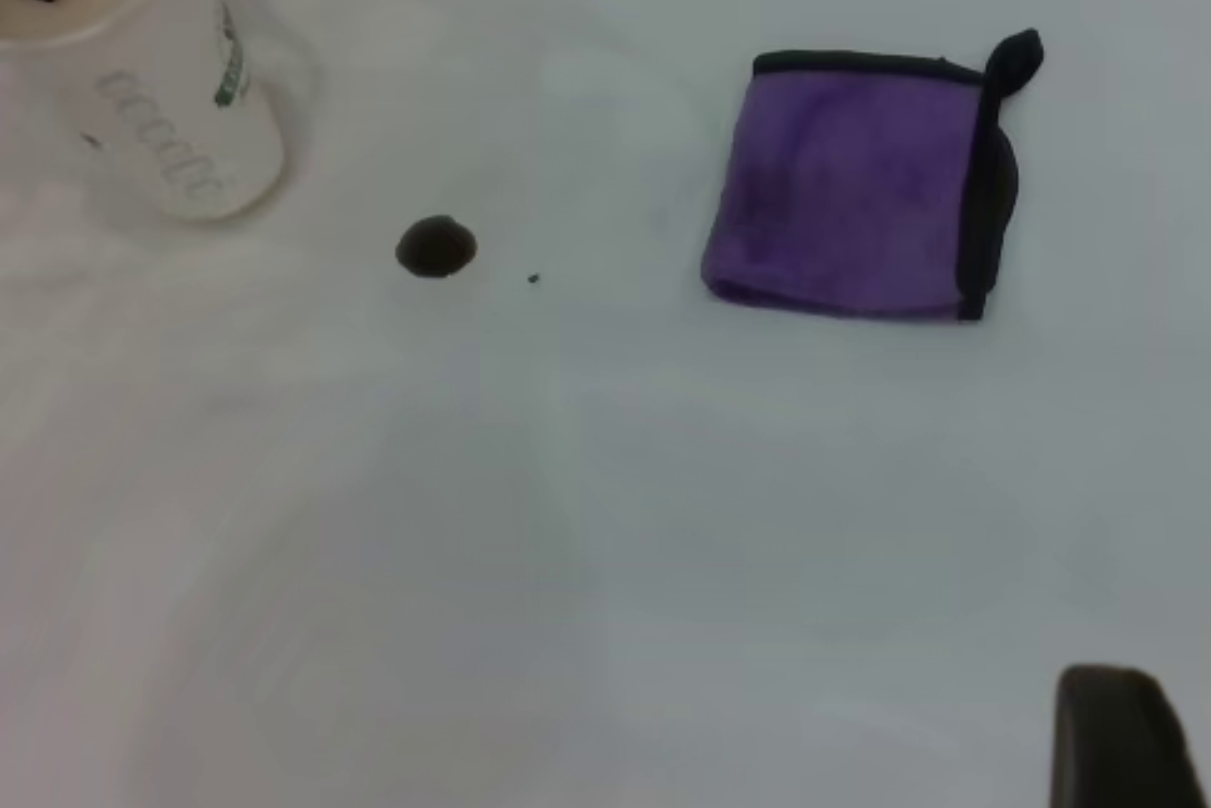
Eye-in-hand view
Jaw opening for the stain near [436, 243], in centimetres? About 2.8 centimetres
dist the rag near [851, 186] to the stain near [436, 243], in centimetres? About 16.6 centimetres
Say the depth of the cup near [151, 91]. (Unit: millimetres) About 538 millimetres
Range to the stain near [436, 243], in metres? About 0.605 metres
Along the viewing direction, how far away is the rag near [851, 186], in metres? About 0.595 metres
